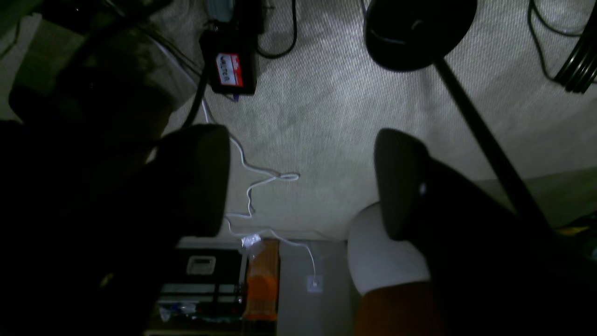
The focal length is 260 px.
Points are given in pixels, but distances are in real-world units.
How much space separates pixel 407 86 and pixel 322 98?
22.0 cm

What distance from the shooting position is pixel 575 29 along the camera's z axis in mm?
546

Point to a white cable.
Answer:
[252,186]

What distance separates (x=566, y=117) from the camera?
734 millimetres

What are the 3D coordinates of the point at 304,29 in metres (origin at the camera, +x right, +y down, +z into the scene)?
(0.011, -0.298, 0.548)

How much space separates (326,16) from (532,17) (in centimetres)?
43.4

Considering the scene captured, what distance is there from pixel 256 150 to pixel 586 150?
3.631ft

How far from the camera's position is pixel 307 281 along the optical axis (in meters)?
1.444

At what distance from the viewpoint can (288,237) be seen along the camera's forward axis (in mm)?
1358

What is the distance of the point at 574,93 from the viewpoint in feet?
2.138

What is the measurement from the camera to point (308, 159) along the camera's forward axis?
0.879m

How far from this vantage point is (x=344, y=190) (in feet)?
3.343

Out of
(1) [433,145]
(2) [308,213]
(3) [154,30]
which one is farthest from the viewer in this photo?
(2) [308,213]

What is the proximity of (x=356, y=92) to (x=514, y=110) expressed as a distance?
463 millimetres

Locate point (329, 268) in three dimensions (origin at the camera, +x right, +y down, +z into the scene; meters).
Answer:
(0.176, 0.578, 1.480)

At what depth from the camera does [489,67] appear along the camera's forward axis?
61.6 cm

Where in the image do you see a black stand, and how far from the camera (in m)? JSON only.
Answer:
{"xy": [419, 32], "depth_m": 0.523}

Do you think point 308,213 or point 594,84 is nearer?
point 594,84

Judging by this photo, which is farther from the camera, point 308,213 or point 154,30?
point 308,213
